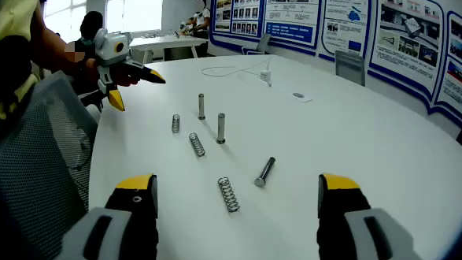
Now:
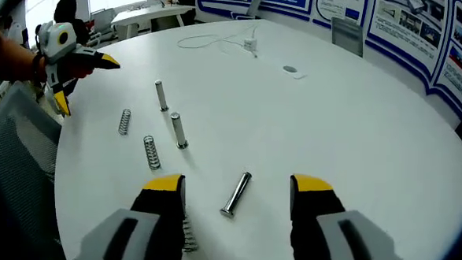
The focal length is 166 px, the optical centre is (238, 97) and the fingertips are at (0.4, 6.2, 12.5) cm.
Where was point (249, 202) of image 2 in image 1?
[275, 177]
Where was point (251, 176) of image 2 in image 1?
[275, 160]
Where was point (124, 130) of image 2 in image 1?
[176, 129]
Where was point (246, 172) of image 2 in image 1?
[271, 157]
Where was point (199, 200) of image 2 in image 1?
[237, 175]
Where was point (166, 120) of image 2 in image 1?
[204, 125]
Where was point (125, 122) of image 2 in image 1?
[177, 123]
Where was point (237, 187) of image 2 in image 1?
[266, 165]
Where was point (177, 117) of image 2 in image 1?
[223, 116]
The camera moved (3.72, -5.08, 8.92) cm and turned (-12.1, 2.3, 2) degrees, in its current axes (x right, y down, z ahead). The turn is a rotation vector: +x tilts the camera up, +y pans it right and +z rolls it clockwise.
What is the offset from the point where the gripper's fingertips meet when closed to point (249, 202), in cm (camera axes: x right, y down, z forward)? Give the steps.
Match in image 1: (275, 177)
Lens distortion: too large to triangulate
Estimated depth ≈ 16.2 cm
Right of the camera ≈ 1.2 cm
Down from the camera ≈ 11.9 cm
Offset = (right, down, depth) − fingertips = (1.2, 11.9, 16.2) − (0.4, 6.2, 12.5) = (0.8, 5.7, 3.7) cm
Between the fingers? no
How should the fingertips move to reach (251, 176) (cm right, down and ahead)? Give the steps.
Match in image 1: (275, 160)
Lens distortion: small
Corrected for the turn = (275, 160) rotated by (12.1, -2.3, -2) degrees = (268, 121)
Parallax in y = 121 − 176 = -55 px
Pixels from centre = 121 − 97 = 24 px
Depth = (focal length × move down − pixels from centre × move ahead) / parallax = (166 × (-5.08) − 24 × 8.92) / (-55) = (-843.28 − 214.08) / (-55) = -1057.36 / (-55) = 19.2 cm
Right of the camera ≈ 1.7 cm
Down from the camera ≈ 9.9 cm
Offset = (right, down, depth) − fingertips = (1.7, 9.9, 19.2) − (0.4, 6.2, 12.5) = (1.3, 3.7, 6.7) cm
Between the fingers? no
